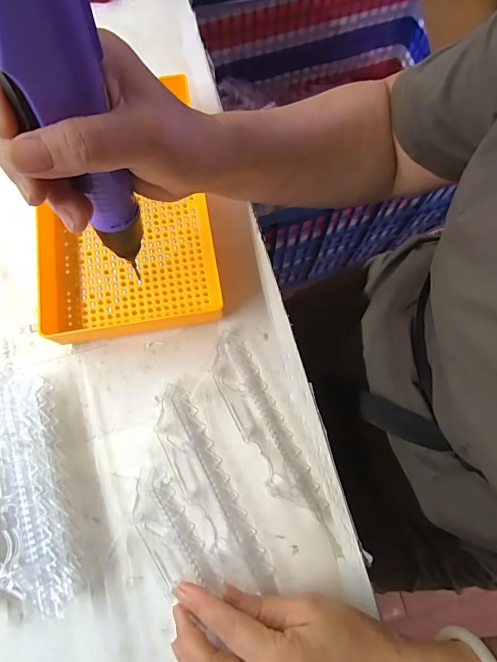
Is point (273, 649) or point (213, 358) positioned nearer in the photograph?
point (273, 649)

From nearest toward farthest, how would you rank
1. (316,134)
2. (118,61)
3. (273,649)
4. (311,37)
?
1. (118,61)
2. (273,649)
3. (316,134)
4. (311,37)

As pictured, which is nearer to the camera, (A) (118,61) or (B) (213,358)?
(A) (118,61)

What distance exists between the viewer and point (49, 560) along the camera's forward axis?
0.282 meters

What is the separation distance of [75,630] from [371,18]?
1.388 meters

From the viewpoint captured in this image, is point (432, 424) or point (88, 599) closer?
point (88, 599)

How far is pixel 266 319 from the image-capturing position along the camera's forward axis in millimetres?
360

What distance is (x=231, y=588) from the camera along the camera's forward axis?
289 mm

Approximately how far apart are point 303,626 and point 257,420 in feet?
0.466

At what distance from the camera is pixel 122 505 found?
31.7cm

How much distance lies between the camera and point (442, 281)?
0.931 ft

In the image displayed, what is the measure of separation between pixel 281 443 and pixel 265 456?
1.7 cm

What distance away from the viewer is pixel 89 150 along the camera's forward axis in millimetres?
178

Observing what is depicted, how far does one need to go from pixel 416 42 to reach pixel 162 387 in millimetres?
1311

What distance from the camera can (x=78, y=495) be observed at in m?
0.322

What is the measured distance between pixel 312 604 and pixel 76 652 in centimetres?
17.4

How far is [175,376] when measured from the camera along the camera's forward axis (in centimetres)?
34.5

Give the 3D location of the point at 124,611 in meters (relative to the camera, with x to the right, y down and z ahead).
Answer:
(-0.091, 0.207, 0.298)

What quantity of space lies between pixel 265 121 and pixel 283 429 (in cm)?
23.1

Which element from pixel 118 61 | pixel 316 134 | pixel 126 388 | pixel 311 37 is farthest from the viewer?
pixel 311 37

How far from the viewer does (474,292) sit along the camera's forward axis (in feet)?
0.824

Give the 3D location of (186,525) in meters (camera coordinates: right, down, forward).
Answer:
(-0.048, 0.151, 0.313)

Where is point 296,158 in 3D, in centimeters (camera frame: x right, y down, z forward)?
(3.5, -12.5, 29.1)
